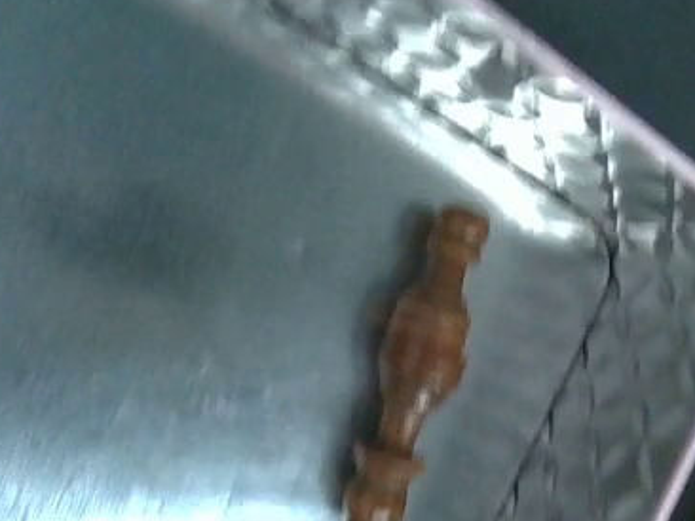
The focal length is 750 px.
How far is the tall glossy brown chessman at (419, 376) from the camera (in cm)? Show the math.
Real size: about 1.5 cm
Endpoints: (379, 367), (456, 386)
Size in pixels = sqrt((456 - 379)^2 + (386 - 367)^2) = 79 px
Distance from the camera = focal length * real size / size in pixels = 750 * 1.5 / 79 = 14.2 cm
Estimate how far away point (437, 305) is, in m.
0.141
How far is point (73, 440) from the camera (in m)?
0.137
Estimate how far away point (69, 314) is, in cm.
13.3
